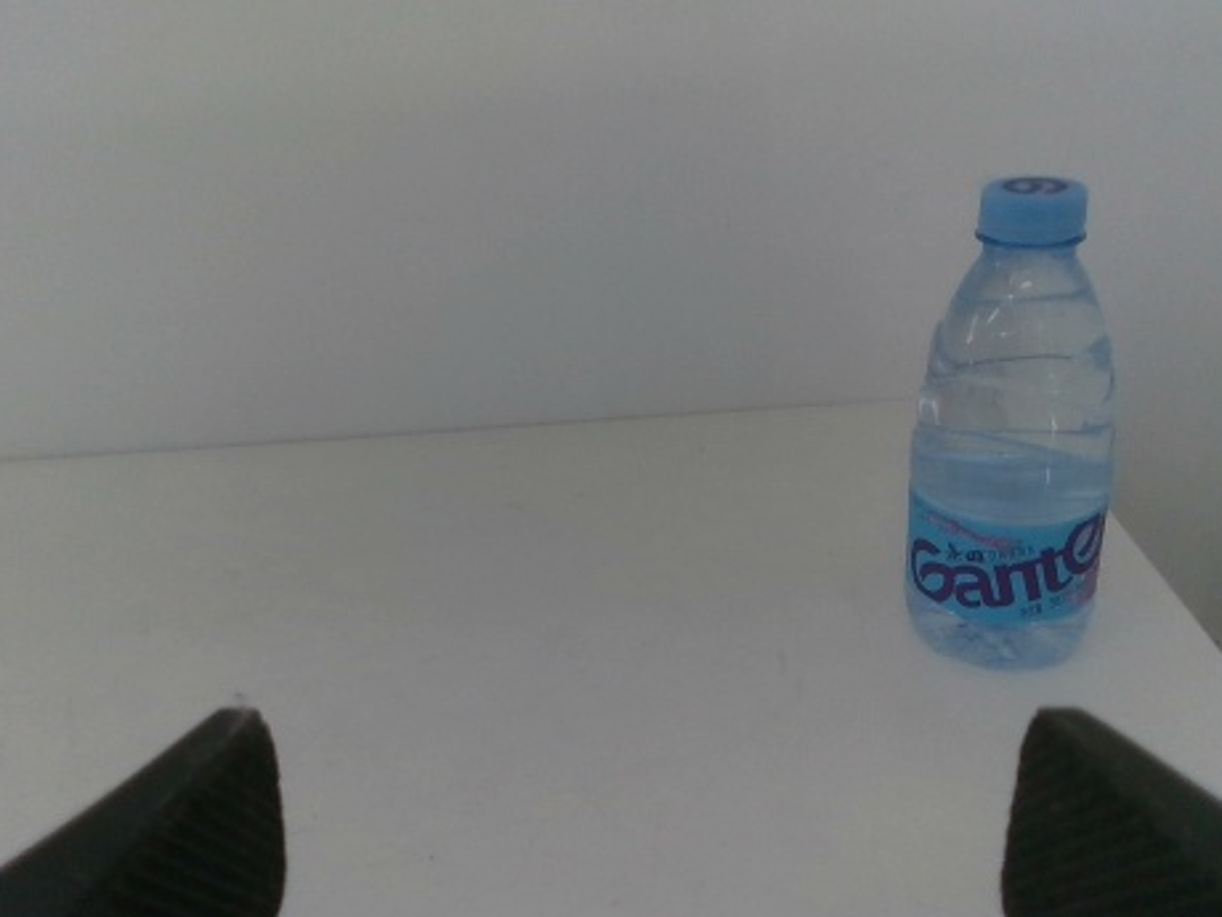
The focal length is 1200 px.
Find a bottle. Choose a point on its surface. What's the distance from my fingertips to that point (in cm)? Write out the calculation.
Where the fingertips would meet: pixel (638, 808), depth ~ 11.9 cm
Bottle: pixel (1016, 400), depth ~ 37.5 cm
Forward = object depth - fingertip depth = 37.5 - 11.9 = 25.6 cm
Right of the fingertips ~ 13.3 cm
Down from the fingertips ~ -5.8 cm
Distance = sqrt(forward**2 + right**2 + down**2) = sqrt(25.6**2 + 13.3**2 + (-5.8)**2) = 29.4 cm
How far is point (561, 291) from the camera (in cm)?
59.0
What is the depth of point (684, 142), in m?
0.56
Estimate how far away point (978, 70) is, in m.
0.54
